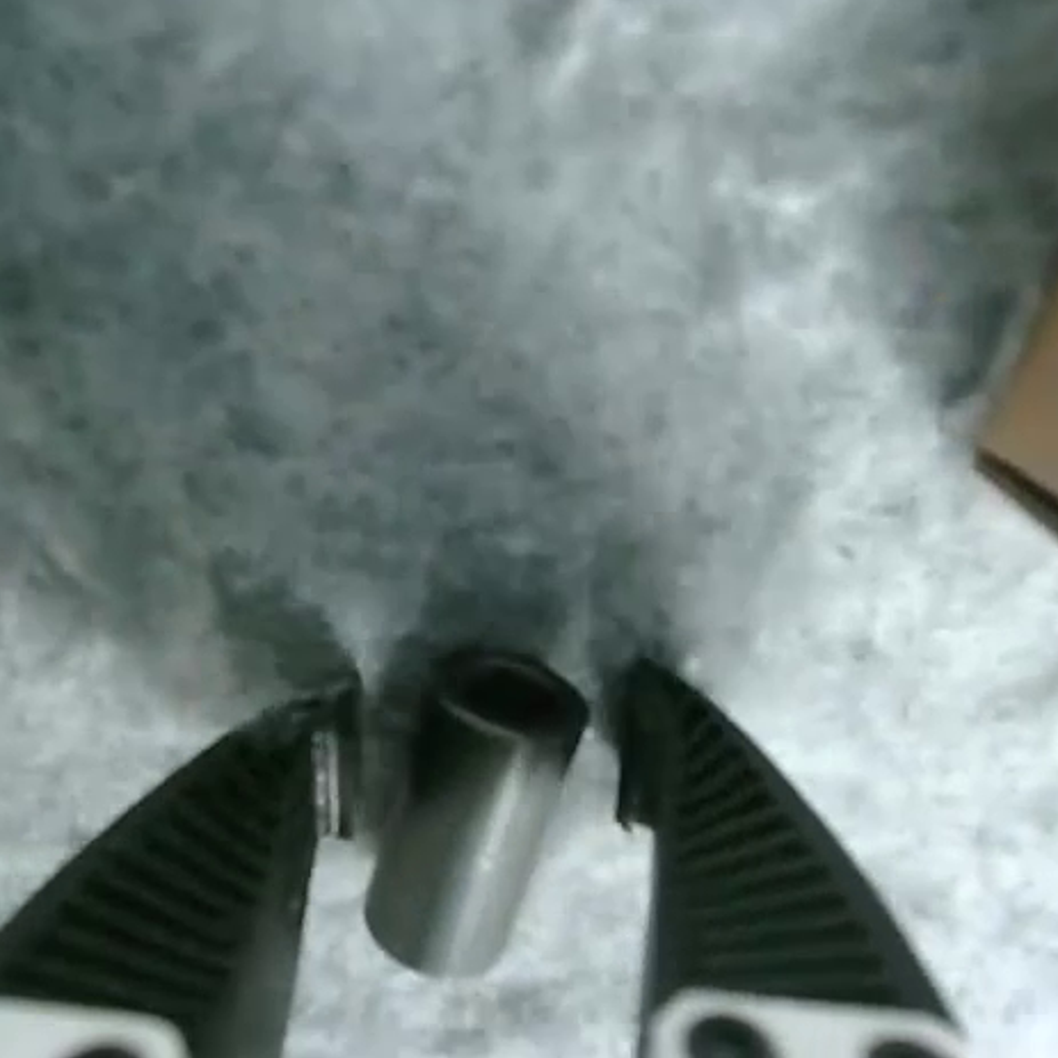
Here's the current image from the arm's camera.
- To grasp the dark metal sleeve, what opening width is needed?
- 0.015 m
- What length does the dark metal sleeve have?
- 0.036 m
